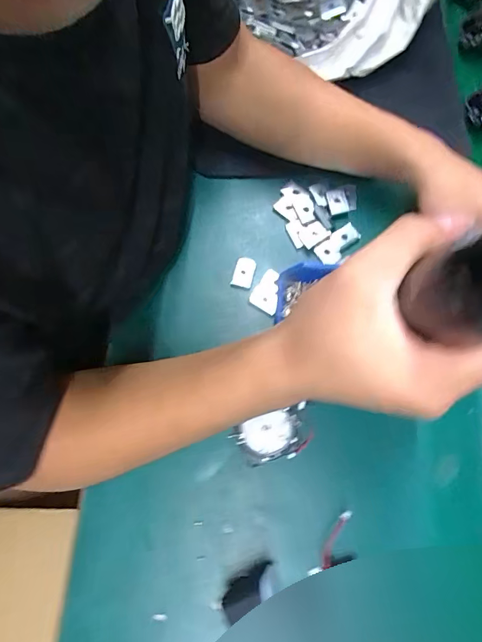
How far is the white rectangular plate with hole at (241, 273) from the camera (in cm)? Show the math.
Opposite edges: (247, 257), (239, 288)
Physical size ≈ 3.1 cm
Apparent size = √((247 − 239)² + (288 − 257)²) = 32 px
Focal length ≈ 400 px
Distance from the camera = focal length × physical size / apparent size = 400 × 3.1 / 32 = 38.8 cm
